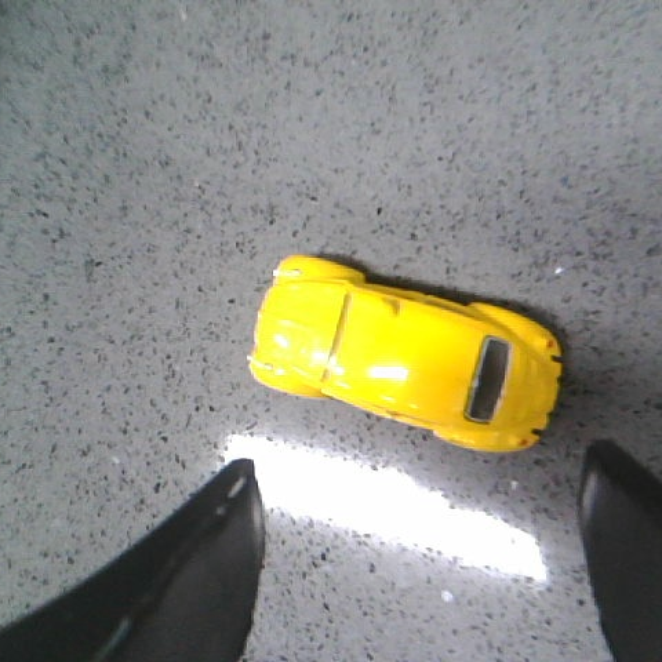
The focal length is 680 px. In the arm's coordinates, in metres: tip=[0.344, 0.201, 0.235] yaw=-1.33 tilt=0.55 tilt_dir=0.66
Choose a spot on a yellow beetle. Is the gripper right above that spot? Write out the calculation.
Yellow beetle: at (466, 373)
Going straight down, the gripper lands at: (518, 455)
Offset right in the picture ≈ -0.010 m
Offset up in the picture ≈ 0.026 m
Picture right, in the arm's axes = (cos(yaw), sin(yaw)) = (cos(-1.33), sin(-1.33)) = (0.238, -0.971)
Picture up, in the arm's axes = (-sin(yaw), cos(yaw)) = (0.971, 0.238)
Move = offset right × picture right + offset up × picture up = -0.010 × (0.238, -0.971) + 0.026 × (0.971, 0.238) = (0.023, 0.016) m
New position = tip + move = (0.344, 0.201) + (0.023, 0.016) = (0.367, 0.217) m
Length of the move = √(0.023² + 0.016²) = 0.028 m
Lined up (within 0.02 m)? 0.028 ≥ 0.02, so no
